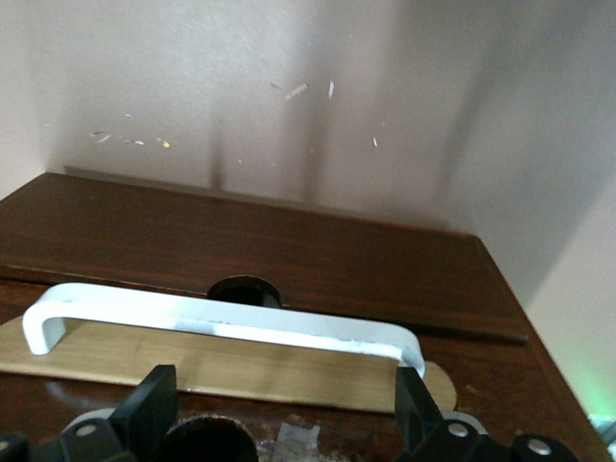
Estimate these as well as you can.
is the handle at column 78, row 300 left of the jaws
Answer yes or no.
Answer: Yes
